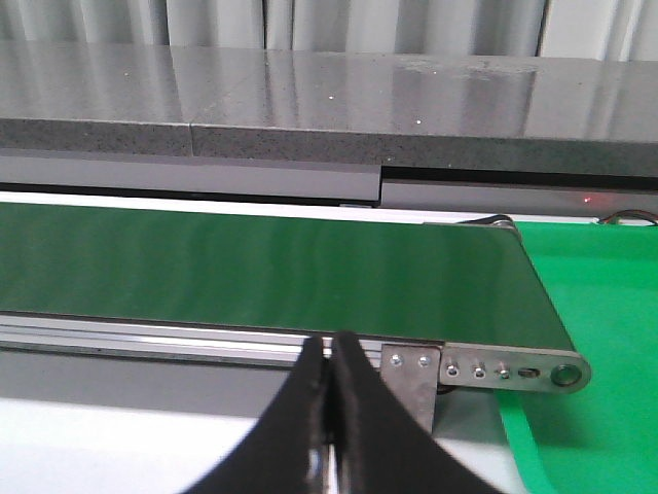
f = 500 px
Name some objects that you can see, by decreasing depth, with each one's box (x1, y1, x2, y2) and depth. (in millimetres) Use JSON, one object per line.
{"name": "black cable", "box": [597, 209, 658, 226], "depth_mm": 575}
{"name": "green mat", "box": [499, 223, 658, 494], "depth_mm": 467}
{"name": "black cable", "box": [461, 214, 514, 225], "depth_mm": 431}
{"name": "green metal panel", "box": [0, 204, 573, 350], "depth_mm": 342}

